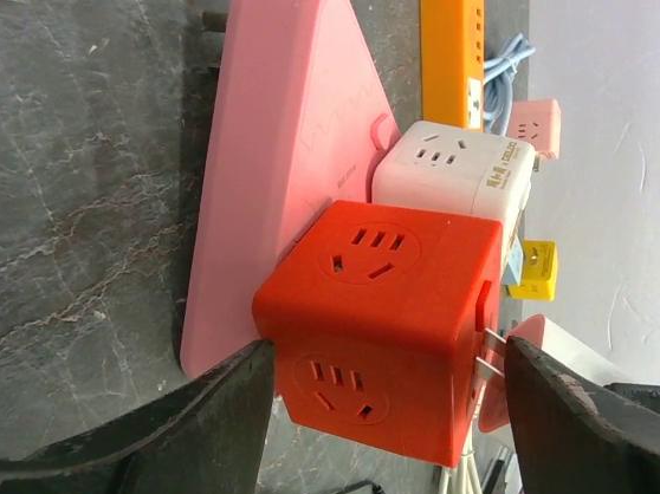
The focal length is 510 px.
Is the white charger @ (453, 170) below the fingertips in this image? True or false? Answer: False.
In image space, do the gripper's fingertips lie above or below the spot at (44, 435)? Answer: The gripper's fingertips appear above the spot at (44, 435) in the picture.
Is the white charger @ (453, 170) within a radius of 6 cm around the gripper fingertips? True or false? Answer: false
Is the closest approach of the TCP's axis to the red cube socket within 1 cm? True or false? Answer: false
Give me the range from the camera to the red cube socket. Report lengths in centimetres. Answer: Somewhere near 13.3 cm.
